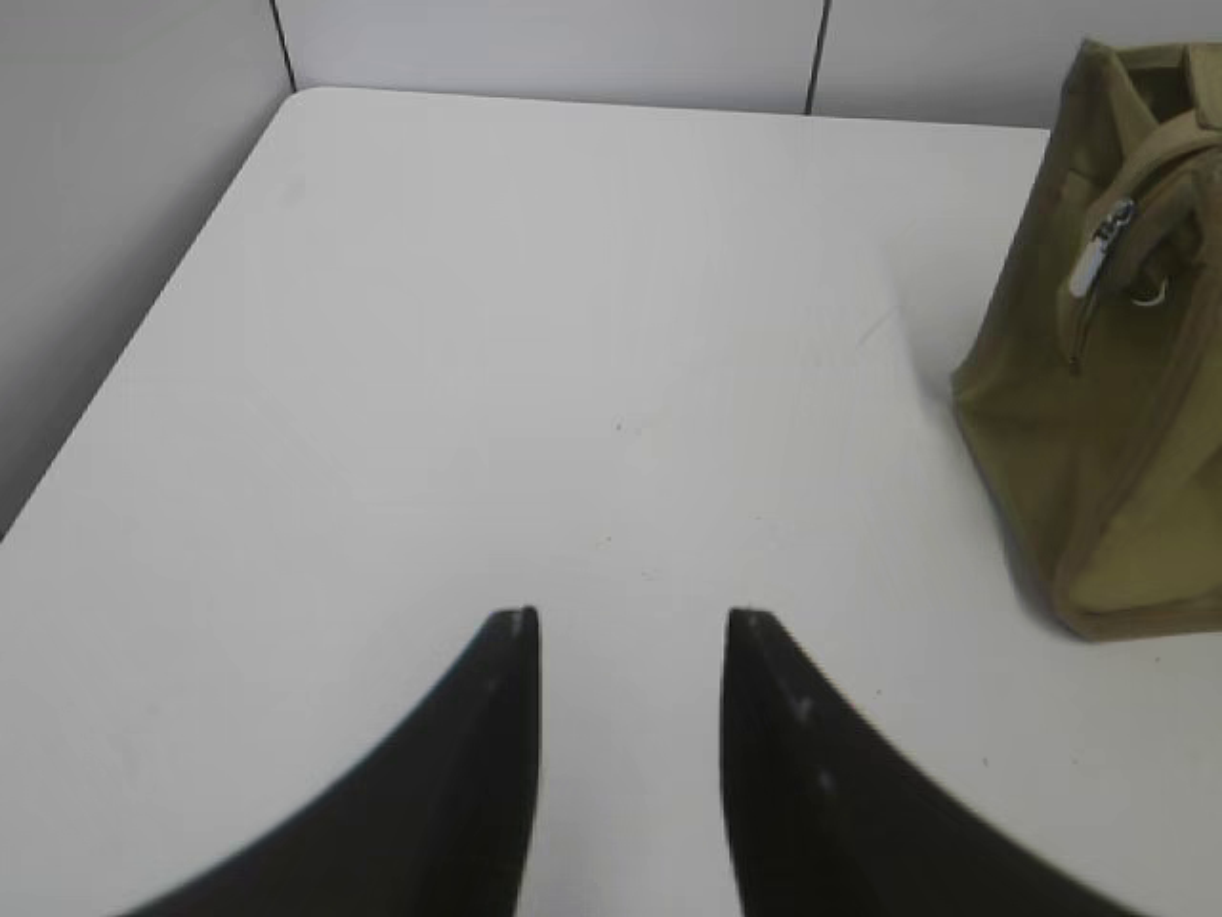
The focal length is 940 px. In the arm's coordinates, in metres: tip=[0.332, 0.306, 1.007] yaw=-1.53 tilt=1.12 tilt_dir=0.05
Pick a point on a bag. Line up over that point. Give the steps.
Bag: at (1116, 419)
Where the gripper would land: below the image
Error right in the image ≈ 0.187 m
Error up in the image ≈ 0.191 m
Image right, in the arm's axes = (cos(yaw), sin(yaw)) = (cos(-1.53), sin(-1.53)) = (0.041, -0.999)
Image up, in the arm's axes = (-sin(yaw), cos(yaw)) = (0.999, 0.041)
Move = error right · image right + error up · image up = 0.187 · (0.041, -0.999) + 0.191 · (0.999, 0.041) = (0.198, -0.179) m
Goal = tip + move = (0.332, 0.306) + (0.198, -0.179) = (0.530, 0.127) m
Length of the move = √(0.198² + (-0.179)²) = 0.267 m
Lined up to begin with (within 0.02 m)? 0.267 ≥ 0.02, so no
